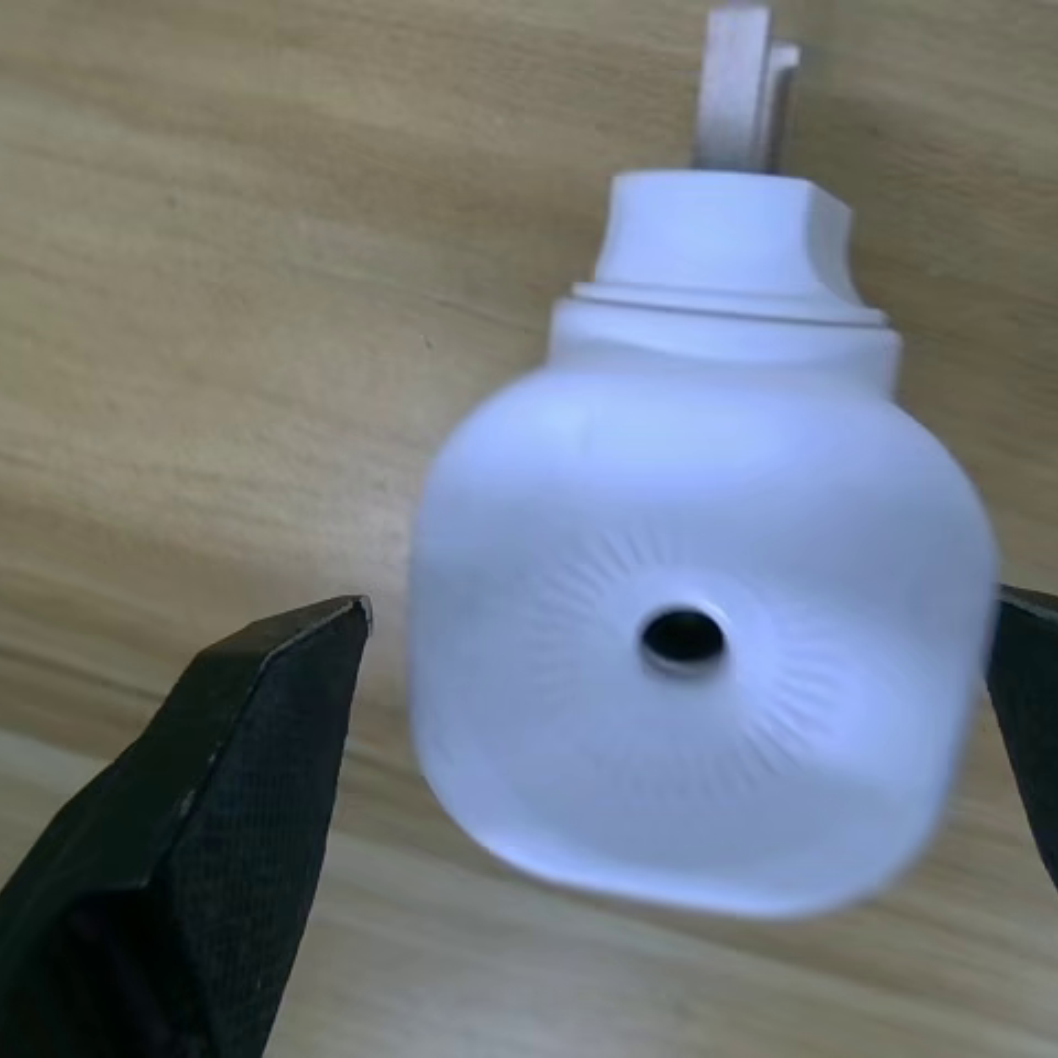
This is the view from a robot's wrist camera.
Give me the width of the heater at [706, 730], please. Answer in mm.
The breadth of the heater at [706, 730] is about 48 mm.
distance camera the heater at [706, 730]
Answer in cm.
The z-distance from the camera to the heater at [706, 730] is 8.2 cm.
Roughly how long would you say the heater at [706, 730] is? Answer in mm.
The actual length of the heater at [706, 730] is close to 74 mm.
